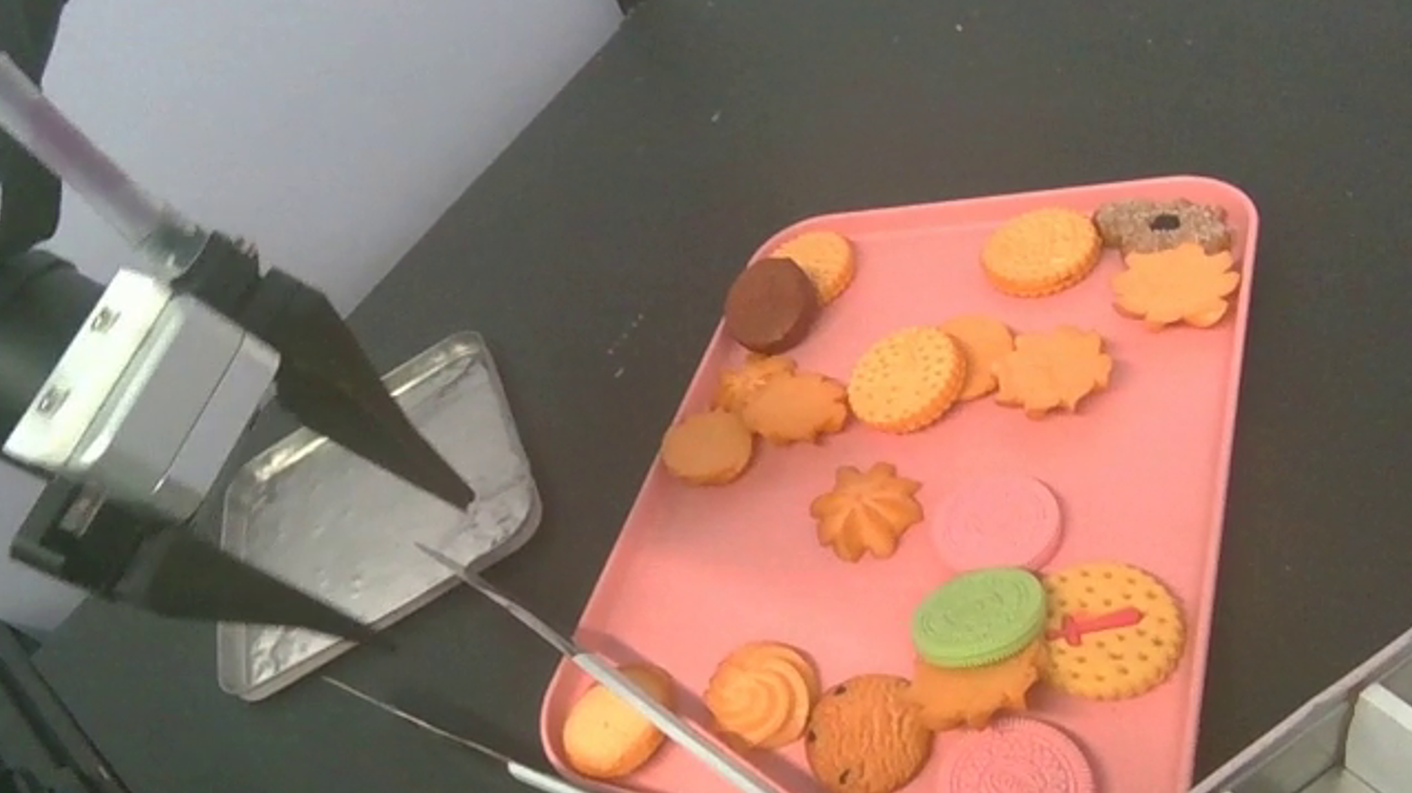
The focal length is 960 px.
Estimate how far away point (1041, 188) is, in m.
0.441
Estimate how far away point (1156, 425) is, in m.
0.336
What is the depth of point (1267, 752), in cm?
21.4
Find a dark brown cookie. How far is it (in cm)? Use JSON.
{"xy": [770, 308], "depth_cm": 43.7}
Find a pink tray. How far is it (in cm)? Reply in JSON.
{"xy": [717, 579], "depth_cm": 38.3}
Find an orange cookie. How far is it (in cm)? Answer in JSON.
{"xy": [913, 365], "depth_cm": 38.3}
